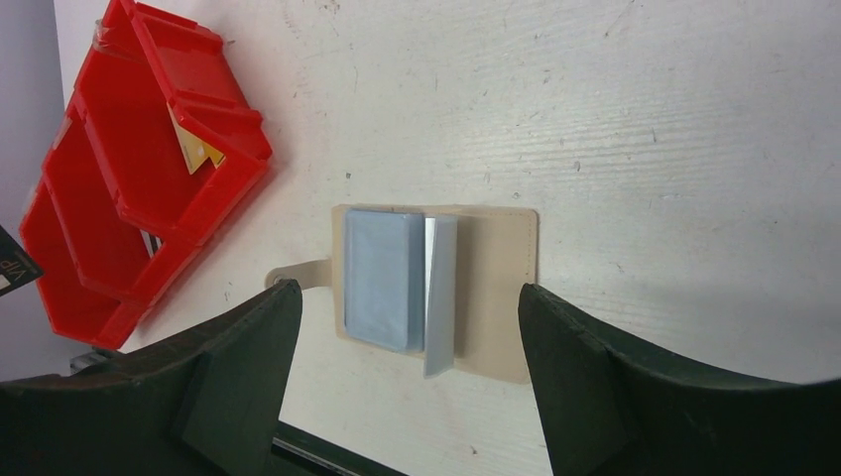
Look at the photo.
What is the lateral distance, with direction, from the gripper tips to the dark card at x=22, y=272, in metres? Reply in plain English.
The lateral shift required before the jaws line up with the dark card at x=22, y=272 is 0.328 metres left.
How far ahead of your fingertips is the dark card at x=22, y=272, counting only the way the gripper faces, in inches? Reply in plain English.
Along the tool axis, the dark card at x=22, y=272 sits beyond the tool tip by 4.9 inches.
